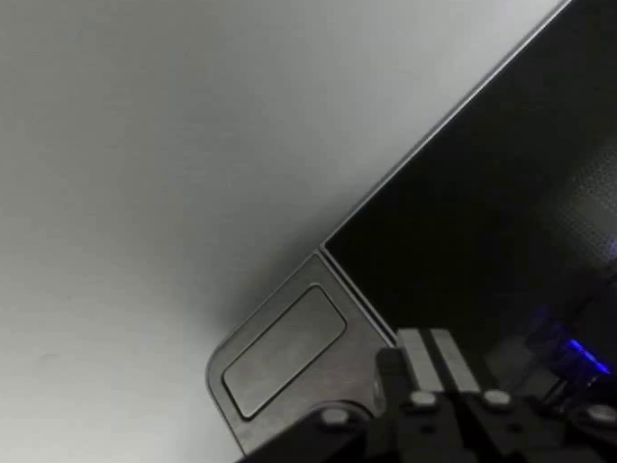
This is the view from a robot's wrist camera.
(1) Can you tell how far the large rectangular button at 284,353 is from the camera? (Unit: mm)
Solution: 255
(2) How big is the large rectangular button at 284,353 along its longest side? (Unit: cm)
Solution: 5.9
